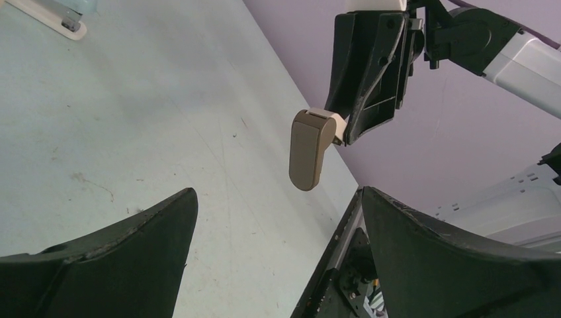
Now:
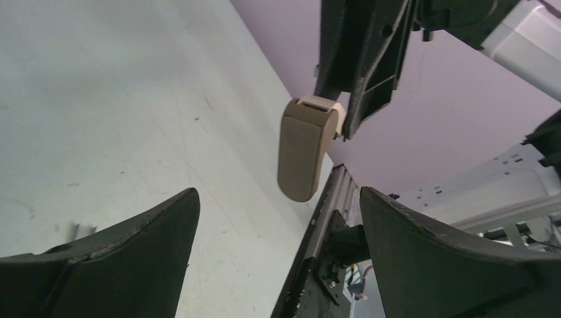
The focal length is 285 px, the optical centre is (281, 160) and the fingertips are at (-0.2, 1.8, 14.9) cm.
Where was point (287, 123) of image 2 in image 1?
[296, 127]
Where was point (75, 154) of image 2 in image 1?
[142, 157]
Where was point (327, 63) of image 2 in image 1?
[335, 87]
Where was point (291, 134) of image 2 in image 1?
[298, 135]
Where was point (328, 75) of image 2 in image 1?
[336, 95]
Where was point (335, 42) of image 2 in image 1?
[343, 70]
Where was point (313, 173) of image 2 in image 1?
[314, 165]
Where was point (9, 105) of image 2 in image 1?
[101, 117]
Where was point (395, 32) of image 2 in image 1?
[391, 62]
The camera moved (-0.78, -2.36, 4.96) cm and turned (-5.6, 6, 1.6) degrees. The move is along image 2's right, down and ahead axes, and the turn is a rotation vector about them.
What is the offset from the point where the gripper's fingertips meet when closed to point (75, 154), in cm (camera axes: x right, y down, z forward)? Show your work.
Same point in image 1: (142, 157)
Lens distortion: small
Corrected for the turn = (142, 157) rotated by (5.6, -6, -1.6) degrees = (102, 133)
Shift in x = 102 − 75 = 27 px
Pixels from centre = 102 − 281 = -179 px
Depth = (focal length × move right − pixels from centre × move ahead) / shift = (285 × (-0.78) − (-179) × 4.96) / 27 = (-222.3 − (-887.84)) / 27 = 665.54 / 27 = 24.6 cm
Right of the camera ≈ -18.0 cm
Down from the camera ≈ -0.5 cm
Offset = (right, down, depth) − fingertips = (-18.0, -0.5, 24.6) − (-0.2, 1.8, 14.9) = (-17.8, -2.3, 9.7) cm
Between the fingers? no
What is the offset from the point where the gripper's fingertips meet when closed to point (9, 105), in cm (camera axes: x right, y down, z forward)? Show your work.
Same point in image 1: (101, 117)
Lens distortion: small
Corrected for the turn = (101, 117) rotated by (5.6, -6, -1.6) degrees = (50, 89)
Shift in x = 50 − 9 = 41 px
Pixels from centre = 50 − 281 = -231 px
Depth = (focal length × move right − pixels from centre × move ahead) / shift = (285 × (-0.78) − (-231) × 4.96) / 41 = (-222.3 − (-1145.76)) / 41 = 923.46 / 41 = 22.5 cm
Right of the camera ≈ -21.7 cm
Down from the camera ≈ -4.4 cm
Offset = (right, down, depth) − fingertips = (-21.7, -4.4, 22.5) − (-0.2, 1.8, 14.9) = (-21.5, -6.2, 7.6) cm
Between the fingers? no
